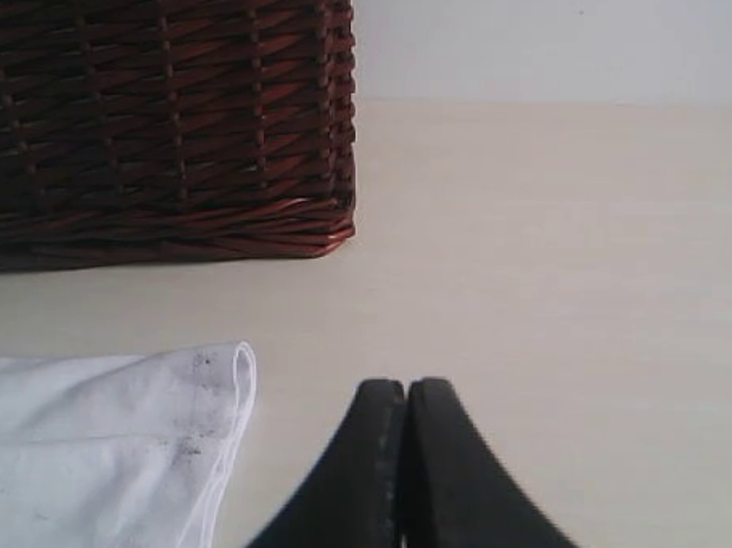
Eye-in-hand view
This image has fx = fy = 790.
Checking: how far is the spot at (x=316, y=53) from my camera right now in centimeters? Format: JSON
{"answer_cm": 41.4}
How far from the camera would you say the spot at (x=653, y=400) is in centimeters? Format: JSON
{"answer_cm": 38.1}
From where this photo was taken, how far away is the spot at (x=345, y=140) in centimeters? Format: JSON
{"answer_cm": 45.7}
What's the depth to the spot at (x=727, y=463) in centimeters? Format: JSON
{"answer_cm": 35.2}
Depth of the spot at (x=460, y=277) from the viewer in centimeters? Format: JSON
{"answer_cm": 46.5}
